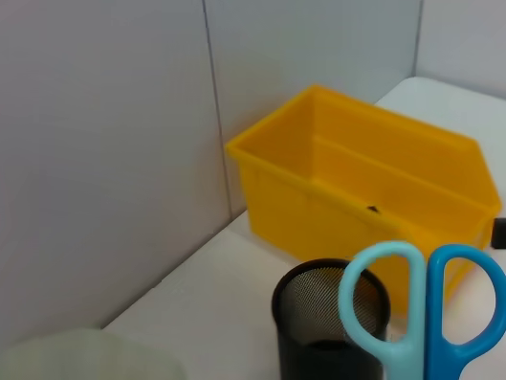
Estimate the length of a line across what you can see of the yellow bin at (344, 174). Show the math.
Actual span ≈ 22.5 cm
Opposite edges: (241, 174), (488, 170)
Span in the image = √((488 − 241)² + (174 − 170)²) = 247 px
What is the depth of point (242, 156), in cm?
52.7
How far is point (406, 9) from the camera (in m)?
0.79
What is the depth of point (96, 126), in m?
0.45
